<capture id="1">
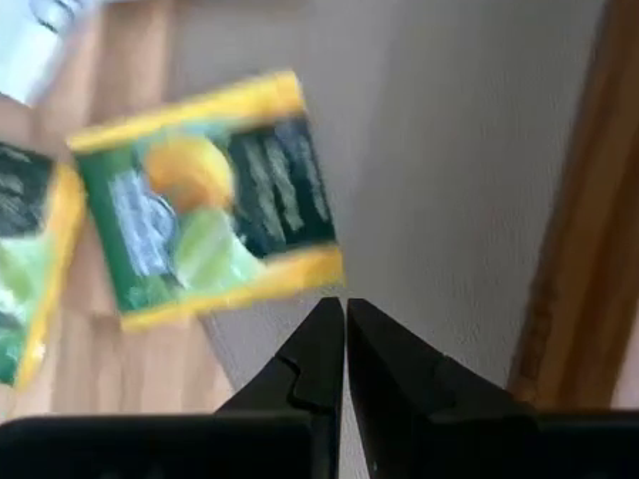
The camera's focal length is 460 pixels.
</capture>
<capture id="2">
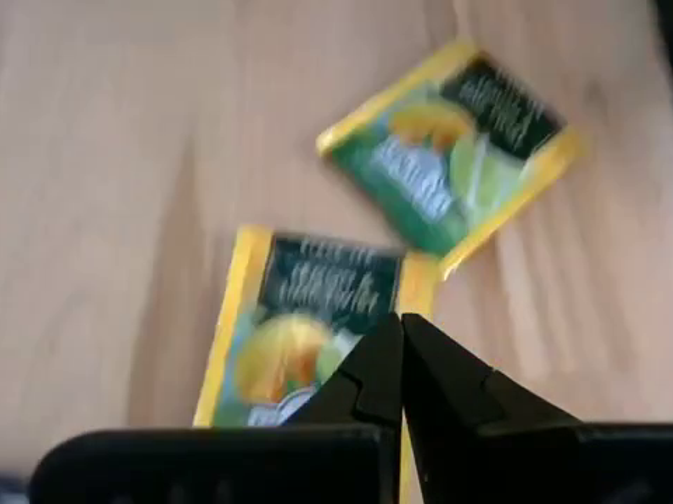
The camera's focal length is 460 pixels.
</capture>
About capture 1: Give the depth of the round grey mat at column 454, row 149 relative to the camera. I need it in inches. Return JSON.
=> {"result_in": 6.0}
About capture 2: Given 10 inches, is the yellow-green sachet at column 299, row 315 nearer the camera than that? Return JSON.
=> {"result": true}
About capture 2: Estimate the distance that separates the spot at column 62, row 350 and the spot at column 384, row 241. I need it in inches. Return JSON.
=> {"result_in": 4.2}
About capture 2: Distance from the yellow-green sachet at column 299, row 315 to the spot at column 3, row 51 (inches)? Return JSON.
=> {"result_in": 6.0}
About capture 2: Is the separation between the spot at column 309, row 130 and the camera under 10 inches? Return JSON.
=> {"result": true}
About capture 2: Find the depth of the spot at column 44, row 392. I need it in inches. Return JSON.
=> {"result_in": 5.5}
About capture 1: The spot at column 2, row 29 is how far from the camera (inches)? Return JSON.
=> {"result_in": 5.4}
